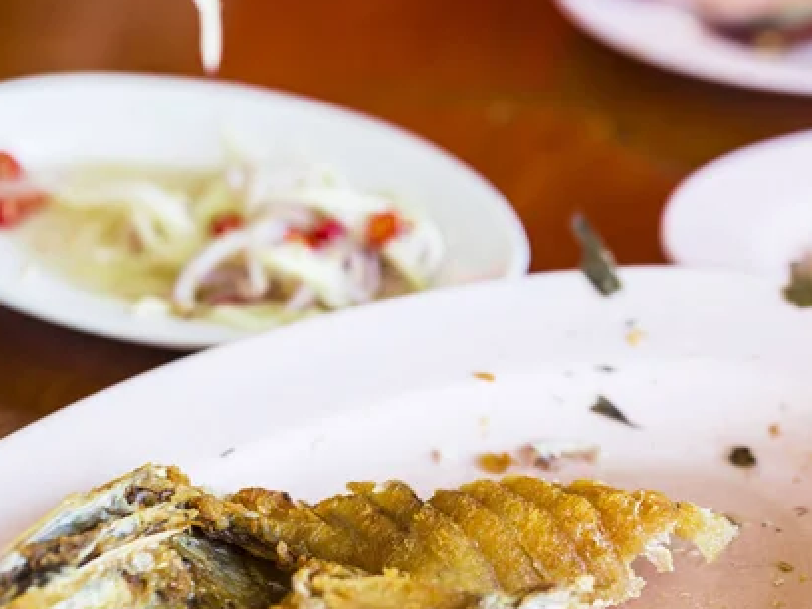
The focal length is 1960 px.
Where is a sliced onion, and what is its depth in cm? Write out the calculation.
Position in the image: (221, 255)
Opposite edges: (174, 293), (279, 219)
Size in the image = √((279 - 174)² + (293 - 219)²) = 128 px
Actual size ≈ 3.7 cm
Distance from the camera = focal length · actual size / size in the image = 1960 · 3.7 / 128 = 56.7 cm
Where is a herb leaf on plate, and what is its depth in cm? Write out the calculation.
Position in the image: (596, 257)
Opposite edges: (576, 213), (611, 293)
Size in the image = √((611 - 576)² + (293 - 213)²) = 87 px
Actual size ≈ 2.3 cm
Distance from the camera = focal length · actual size / size in the image = 1960 · 2.3 / 87 = 51.8 cm
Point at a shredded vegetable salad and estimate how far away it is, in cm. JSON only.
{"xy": [217, 237], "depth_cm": 58.4}
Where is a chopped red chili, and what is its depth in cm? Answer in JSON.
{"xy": [8, 205], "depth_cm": 59.7}
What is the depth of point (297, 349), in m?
0.503
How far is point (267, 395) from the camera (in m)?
0.491
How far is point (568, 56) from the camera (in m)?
0.706
